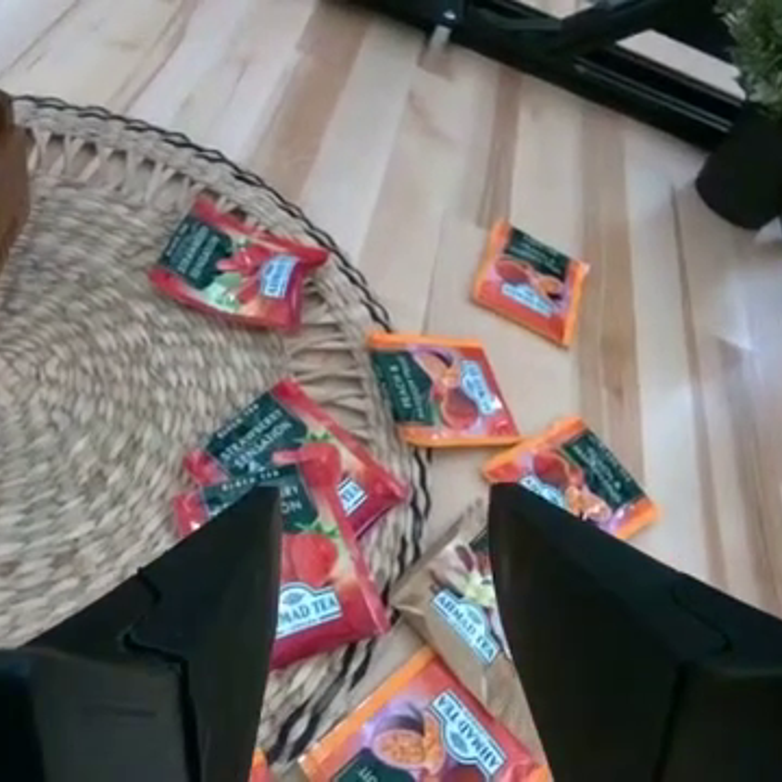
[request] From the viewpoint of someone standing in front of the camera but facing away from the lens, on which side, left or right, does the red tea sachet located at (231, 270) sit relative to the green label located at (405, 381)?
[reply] left
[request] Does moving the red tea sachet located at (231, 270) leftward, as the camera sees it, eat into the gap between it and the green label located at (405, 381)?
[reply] no
